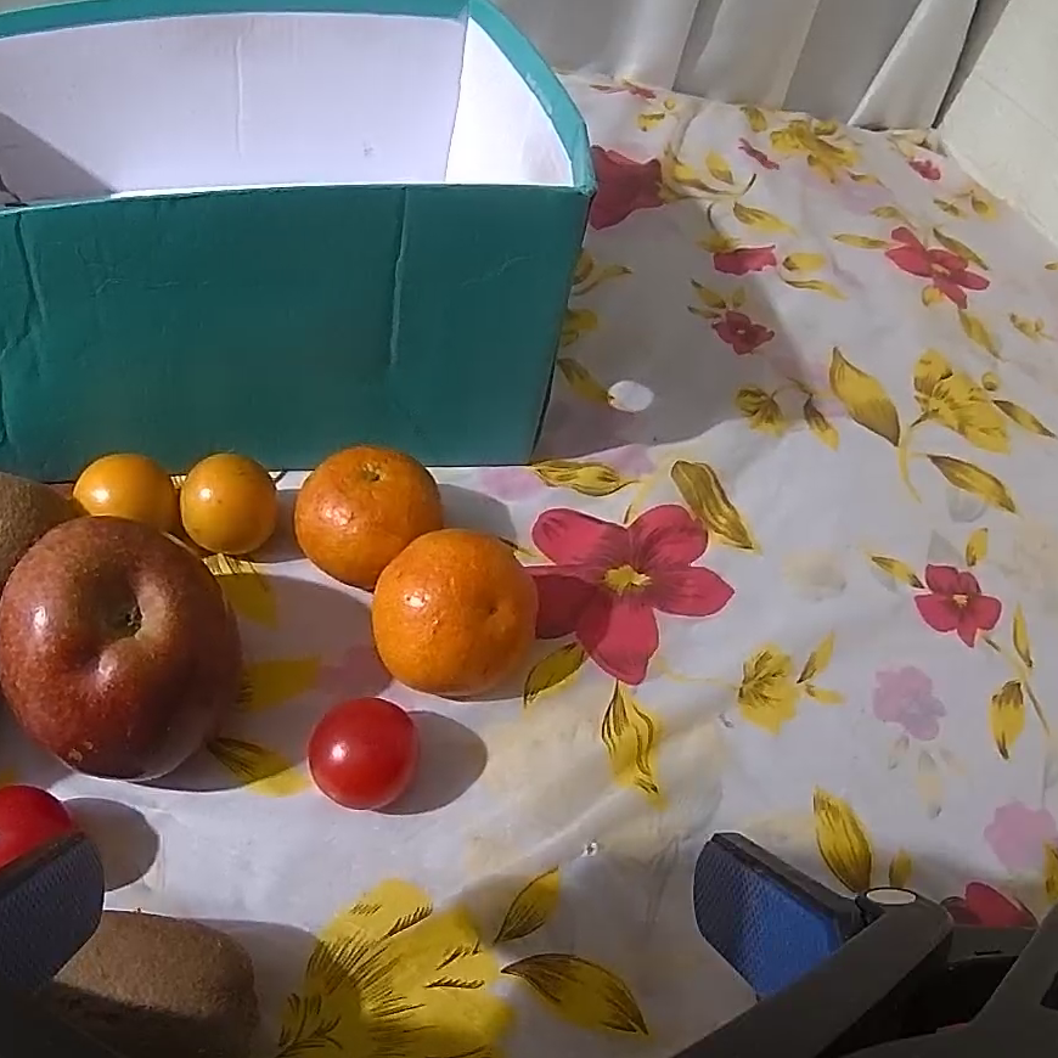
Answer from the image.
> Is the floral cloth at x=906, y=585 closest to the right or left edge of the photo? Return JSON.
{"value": "right"}
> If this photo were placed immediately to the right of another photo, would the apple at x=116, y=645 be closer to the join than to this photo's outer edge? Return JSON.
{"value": "yes"}
